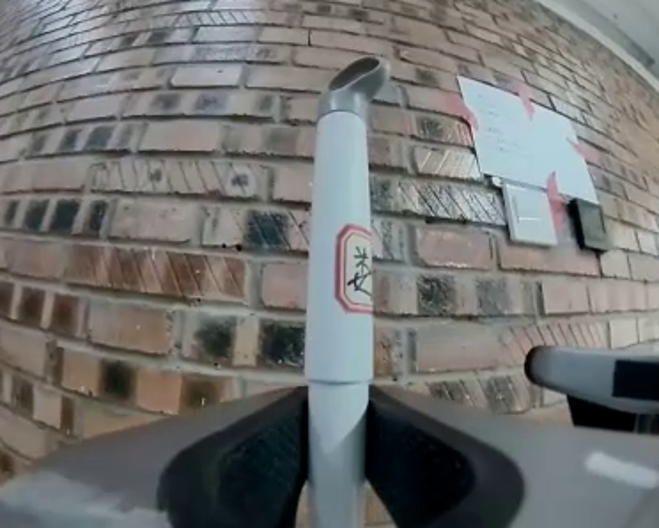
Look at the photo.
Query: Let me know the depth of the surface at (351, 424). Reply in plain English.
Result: Maybe 92 millimeters.
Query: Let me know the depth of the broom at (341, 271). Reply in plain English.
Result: Maybe 95 millimeters.
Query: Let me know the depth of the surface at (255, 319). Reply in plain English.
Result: Maybe 266 millimeters.
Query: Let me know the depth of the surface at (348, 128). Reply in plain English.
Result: Maybe 100 millimeters.
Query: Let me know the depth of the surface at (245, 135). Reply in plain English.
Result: Maybe 309 millimeters.
